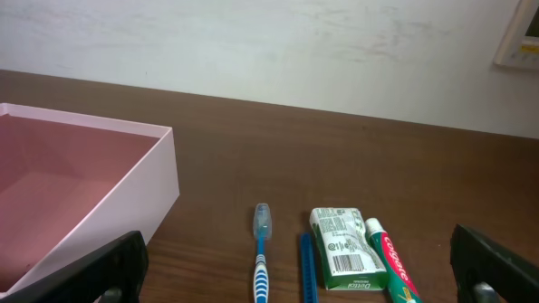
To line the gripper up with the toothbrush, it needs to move 0.026 meters to the left.
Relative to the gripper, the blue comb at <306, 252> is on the right.
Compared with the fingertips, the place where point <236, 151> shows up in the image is higher.
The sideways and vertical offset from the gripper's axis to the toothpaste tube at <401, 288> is 0.099 meters to the right and 0.152 meters down.
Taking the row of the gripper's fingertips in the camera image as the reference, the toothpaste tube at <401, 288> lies below it.
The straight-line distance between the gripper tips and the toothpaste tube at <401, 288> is 0.210 meters.
